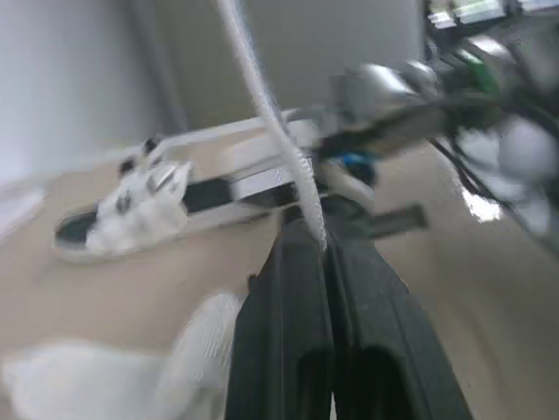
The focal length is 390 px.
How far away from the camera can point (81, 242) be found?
0.38 metres

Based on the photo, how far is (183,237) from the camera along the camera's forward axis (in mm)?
396

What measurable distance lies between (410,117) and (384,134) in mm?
21

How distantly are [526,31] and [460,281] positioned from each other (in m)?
0.19

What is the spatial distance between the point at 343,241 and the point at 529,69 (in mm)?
284

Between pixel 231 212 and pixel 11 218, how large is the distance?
352 mm

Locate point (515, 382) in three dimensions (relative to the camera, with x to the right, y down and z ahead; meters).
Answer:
(0.120, 0.087, 0.191)

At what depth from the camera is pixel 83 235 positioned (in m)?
0.39

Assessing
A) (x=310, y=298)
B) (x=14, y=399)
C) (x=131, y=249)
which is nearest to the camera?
(x=310, y=298)

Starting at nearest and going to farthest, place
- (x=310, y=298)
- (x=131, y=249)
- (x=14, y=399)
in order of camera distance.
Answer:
(x=310, y=298) < (x=14, y=399) < (x=131, y=249)

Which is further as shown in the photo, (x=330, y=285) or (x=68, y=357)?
(x=68, y=357)

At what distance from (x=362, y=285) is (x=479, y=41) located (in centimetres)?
31.0

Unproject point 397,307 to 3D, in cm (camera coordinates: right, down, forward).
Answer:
(1.9, 1.6, 6.2)

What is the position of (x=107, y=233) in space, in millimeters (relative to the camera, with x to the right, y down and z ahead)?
(-168, 23, 378)

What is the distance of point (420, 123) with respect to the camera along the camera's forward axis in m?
0.29

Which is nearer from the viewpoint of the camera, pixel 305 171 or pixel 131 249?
pixel 305 171

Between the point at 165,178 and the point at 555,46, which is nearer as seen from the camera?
the point at 555,46

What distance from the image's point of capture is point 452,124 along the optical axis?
0.981 feet

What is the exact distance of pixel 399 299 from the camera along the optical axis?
0.06 meters

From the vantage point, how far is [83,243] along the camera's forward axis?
37.9 centimetres

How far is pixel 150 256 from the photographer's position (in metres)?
0.38

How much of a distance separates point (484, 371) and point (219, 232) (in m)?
0.26

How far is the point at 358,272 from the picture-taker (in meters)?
0.07
